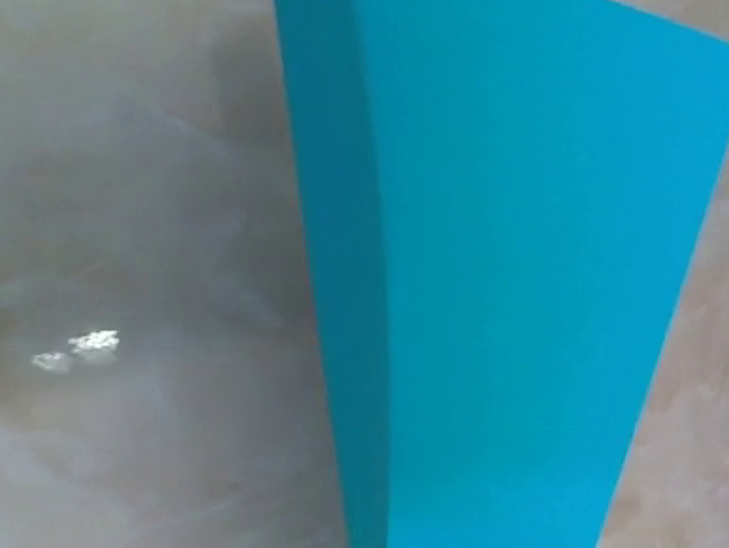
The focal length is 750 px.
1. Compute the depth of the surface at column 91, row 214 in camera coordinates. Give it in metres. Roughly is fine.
0.14
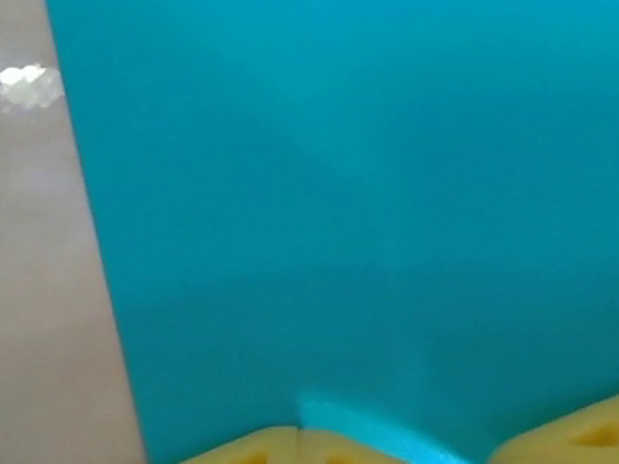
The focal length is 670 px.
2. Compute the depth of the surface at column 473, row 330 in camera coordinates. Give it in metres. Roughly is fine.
0.11
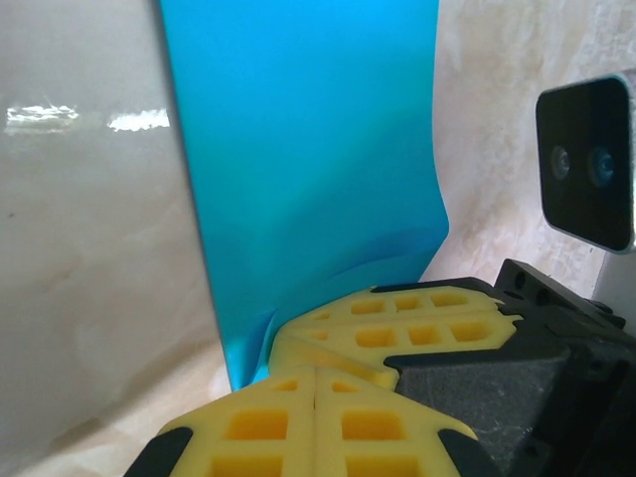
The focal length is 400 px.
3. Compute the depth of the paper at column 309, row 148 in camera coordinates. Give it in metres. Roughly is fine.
0.10
